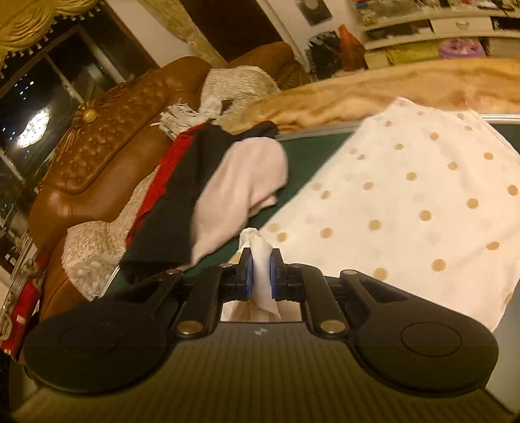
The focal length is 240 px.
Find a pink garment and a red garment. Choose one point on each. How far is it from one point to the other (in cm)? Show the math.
Pink garment: pixel (252, 170), depth: about 35.1 cm
Red garment: pixel (181, 144), depth: about 41.6 cm
Gap across the image: about 14.4 cm
Depth gap = 41.6 - 35.1 = 6.5 cm
Distance = sqrt(gap across the image^2 + depth gap^2) = sqrt(14.4^2 + 6.5^2) = 15.8 cm
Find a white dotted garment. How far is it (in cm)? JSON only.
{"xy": [416, 203], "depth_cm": 20.9}
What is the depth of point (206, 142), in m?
0.40
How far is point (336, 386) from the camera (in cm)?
3.9
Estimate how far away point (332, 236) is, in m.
0.24
